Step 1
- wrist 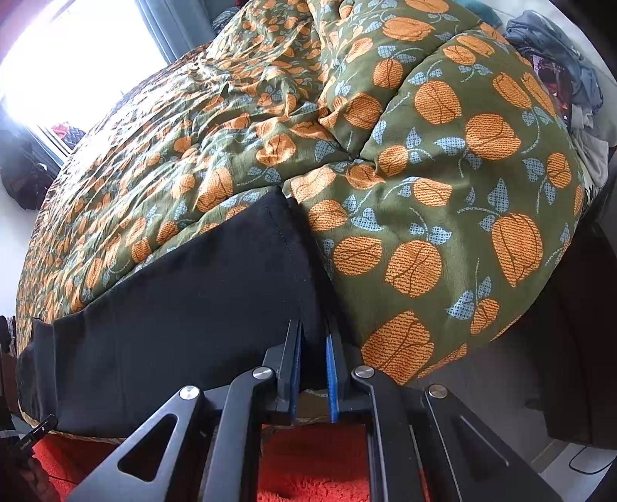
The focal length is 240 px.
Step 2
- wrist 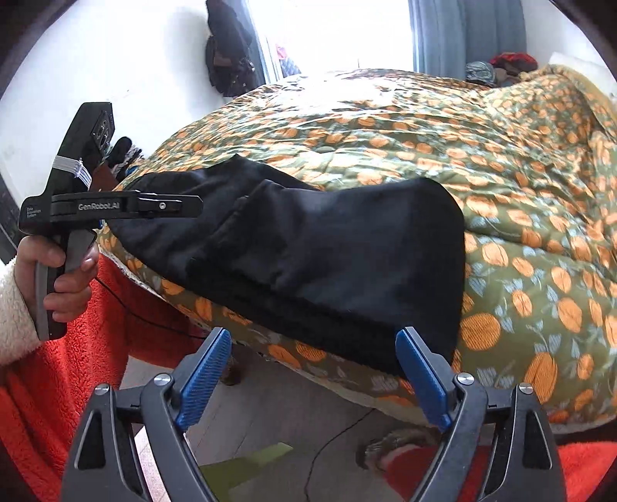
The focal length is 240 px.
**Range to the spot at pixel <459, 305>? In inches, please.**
6.4 inches.

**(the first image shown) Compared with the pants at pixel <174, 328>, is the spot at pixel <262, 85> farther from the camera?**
Yes.

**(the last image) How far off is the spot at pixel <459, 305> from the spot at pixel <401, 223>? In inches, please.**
3.3 inches.

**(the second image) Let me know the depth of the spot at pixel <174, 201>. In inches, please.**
6.4 inches.

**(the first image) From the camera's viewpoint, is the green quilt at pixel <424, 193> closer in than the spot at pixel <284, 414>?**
No.

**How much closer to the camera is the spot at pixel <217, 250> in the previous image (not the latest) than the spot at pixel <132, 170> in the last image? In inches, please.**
44.5 inches.

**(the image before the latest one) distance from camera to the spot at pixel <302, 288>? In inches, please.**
5.1 inches.

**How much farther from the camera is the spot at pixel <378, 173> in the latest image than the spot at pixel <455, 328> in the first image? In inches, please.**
8.2 inches.

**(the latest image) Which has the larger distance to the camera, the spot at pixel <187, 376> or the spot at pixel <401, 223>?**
The spot at pixel <401, 223>.

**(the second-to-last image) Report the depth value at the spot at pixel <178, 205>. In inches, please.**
8.4 inches.

